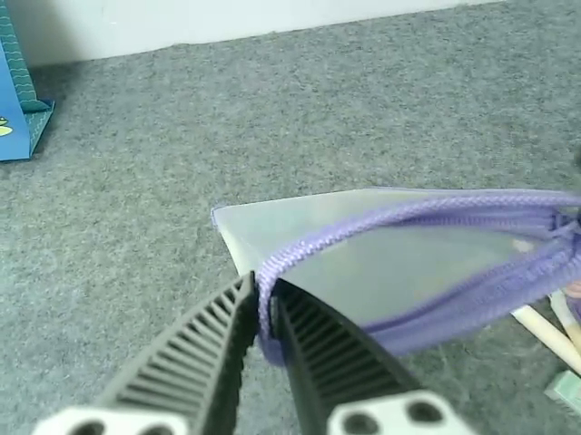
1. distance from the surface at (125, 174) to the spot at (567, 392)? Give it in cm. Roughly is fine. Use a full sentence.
The straight-line distance between the surface at (125, 174) and the spot at (567, 392) is 37 centimeters.
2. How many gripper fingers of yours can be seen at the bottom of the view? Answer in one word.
Two
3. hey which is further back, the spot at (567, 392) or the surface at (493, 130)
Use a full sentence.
Between the surface at (493, 130) and the spot at (567, 392), the one that lies farther from the camera is the surface at (493, 130).
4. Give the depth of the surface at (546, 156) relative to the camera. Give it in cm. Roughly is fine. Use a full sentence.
Relative to the camera, the surface at (546, 156) sits at a depth of 34 centimeters.
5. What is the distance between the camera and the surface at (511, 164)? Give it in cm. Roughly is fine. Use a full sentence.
Seen from the camera, the surface at (511, 164) lies at a depth of 34 centimeters.
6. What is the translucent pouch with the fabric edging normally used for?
It is normally used for holding and carrying small items.
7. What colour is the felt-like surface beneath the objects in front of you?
Speckled grey
